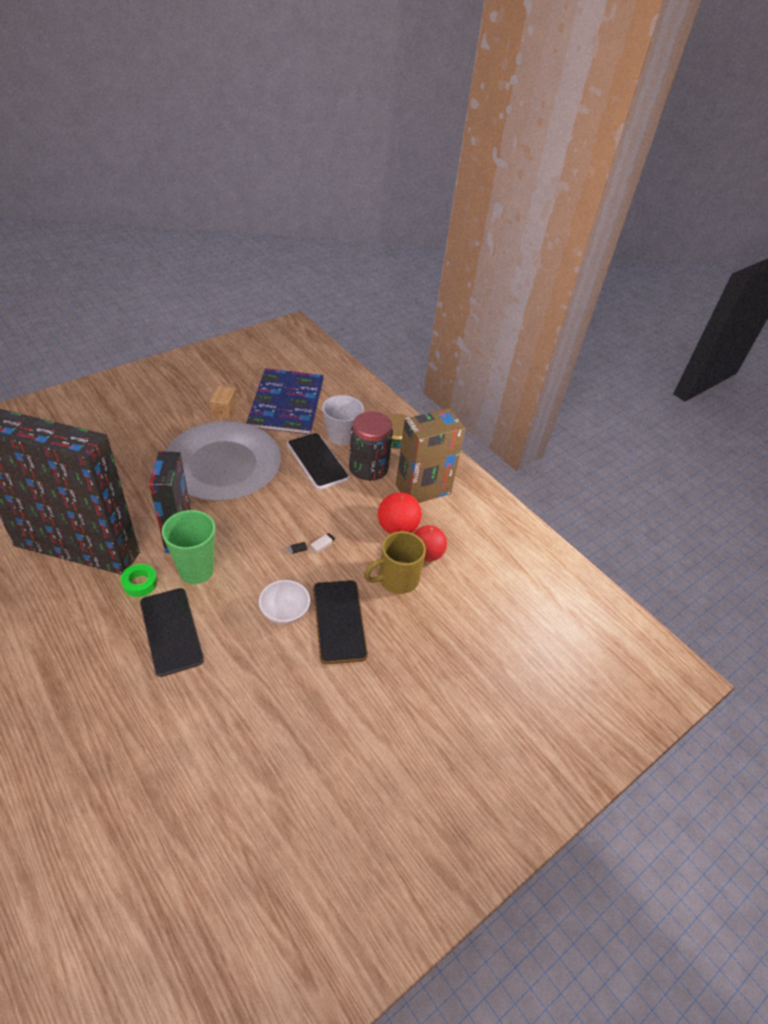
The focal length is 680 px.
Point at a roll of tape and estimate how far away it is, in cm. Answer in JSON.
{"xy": [142, 587], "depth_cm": 113.8}
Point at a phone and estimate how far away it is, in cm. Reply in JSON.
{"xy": [318, 461], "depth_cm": 139.9}
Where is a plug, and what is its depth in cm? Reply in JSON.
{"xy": [322, 543], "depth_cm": 124.5}
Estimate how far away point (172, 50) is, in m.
2.956
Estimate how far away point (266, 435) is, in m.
1.427
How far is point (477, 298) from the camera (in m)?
2.273
